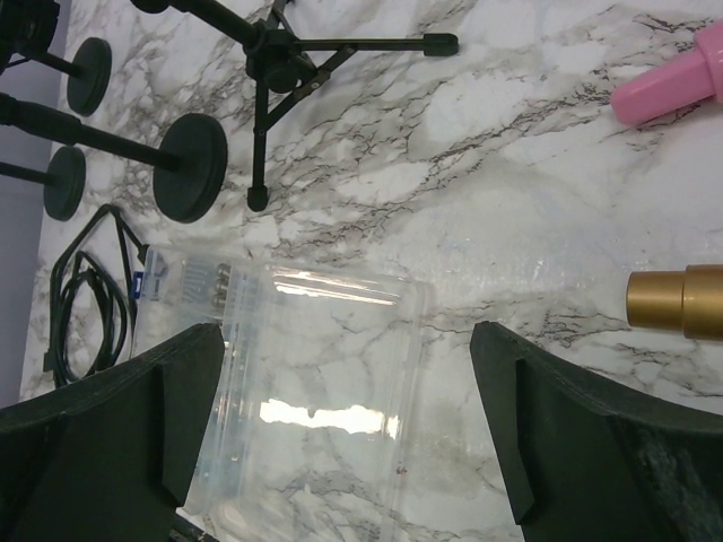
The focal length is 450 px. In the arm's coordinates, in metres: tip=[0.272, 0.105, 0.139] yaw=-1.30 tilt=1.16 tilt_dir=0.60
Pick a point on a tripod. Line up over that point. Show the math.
Tripod: pixel (279, 64)
Spot straight below the gripper: (489, 339)
Offset right in the picture ~ -0.107 m
Offset up in the picture ~ 0.182 m
Picture right, in the arm's axes = (cos(yaw), sin(yaw)) = (cos(-1.30), sin(-1.30)) = (0.267, -0.964)
Picture up, in the arm's axes = (-sin(yaw), cos(yaw)) = (0.964, 0.267)
Move = offset right * picture right + offset up * picture up = -0.107 * (0.267, -0.964) + 0.182 * (0.964, 0.267) = (0.147, 0.152) m
New position = tip + move = (0.272, 0.105) + (0.147, 0.152) = (0.419, 0.257) m
Distance to move = sqrt(0.147**2 + 0.152**2) = 0.211 m
Lined up already (within 0.02 m)? 0.211 >= 0.02, so no
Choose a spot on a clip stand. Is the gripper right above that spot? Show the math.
Clip stand: pixel (189, 160)
Spot straight below the gripper: (489, 339)
Offset right in the picture ~ -0.277 m
Offset up in the picture ~ 0.177 m
Picture right, in the arm's axes = (cos(yaw), sin(yaw)) = (cos(-1.30), sin(-1.30)) = (0.267, -0.964)
Picture up, in the arm's axes = (-sin(yaw), cos(yaw)) = (0.964, 0.267)
Move = offset right * picture right + offset up * picture up = -0.277 * (0.267, -0.964) + 0.177 * (0.964, 0.267) = (0.097, 0.314) m
New position = tip + move = (0.272, 0.105) + (0.097, 0.314) = (0.369, 0.419) m
Distance to move = sqrt(0.097**2 + 0.314**2) = 0.329 m
Lined up (within 0.02 m)? 0.329 >= 0.02, so no
